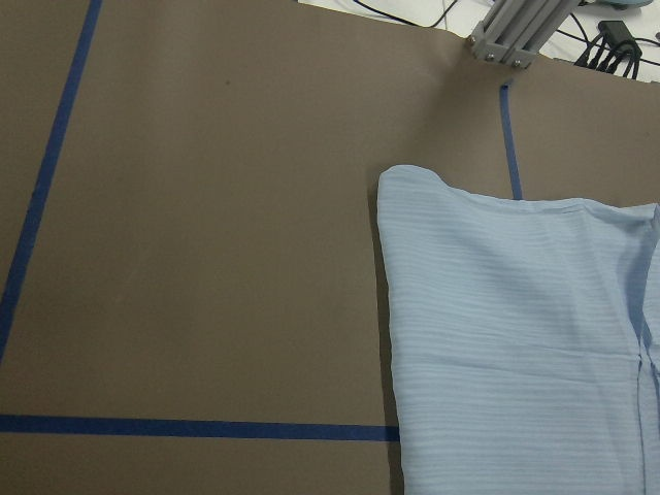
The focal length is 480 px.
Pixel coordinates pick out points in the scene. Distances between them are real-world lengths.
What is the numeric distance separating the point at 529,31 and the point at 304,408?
418mm

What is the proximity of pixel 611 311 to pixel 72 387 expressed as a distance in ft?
1.401

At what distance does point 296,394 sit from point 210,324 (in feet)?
0.252

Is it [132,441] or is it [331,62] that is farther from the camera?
[331,62]

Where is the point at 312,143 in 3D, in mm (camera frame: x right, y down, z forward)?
(-15, -93, 418)

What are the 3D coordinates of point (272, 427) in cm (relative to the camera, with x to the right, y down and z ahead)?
(-3.8, 11.8, 31.9)

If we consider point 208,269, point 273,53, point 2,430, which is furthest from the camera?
point 273,53

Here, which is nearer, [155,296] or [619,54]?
[155,296]

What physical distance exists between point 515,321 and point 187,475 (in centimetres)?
27.1

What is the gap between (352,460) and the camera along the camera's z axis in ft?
1.061

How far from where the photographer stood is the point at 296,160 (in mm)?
407

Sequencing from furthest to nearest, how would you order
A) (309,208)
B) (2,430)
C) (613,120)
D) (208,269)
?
1. (613,120)
2. (309,208)
3. (208,269)
4. (2,430)

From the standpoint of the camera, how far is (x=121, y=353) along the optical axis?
0.314 metres

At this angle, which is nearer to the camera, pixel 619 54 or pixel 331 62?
pixel 331 62

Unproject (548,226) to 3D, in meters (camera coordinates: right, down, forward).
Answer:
(0.202, -0.022, 0.445)

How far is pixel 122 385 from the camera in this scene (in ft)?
1.007

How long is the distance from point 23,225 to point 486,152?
393mm

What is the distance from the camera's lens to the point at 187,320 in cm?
33.2

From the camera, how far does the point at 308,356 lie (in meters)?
0.343

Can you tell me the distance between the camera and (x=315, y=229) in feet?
1.260

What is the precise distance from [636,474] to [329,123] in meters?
0.375

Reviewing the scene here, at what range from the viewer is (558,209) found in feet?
1.496

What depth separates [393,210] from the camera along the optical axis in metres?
0.409
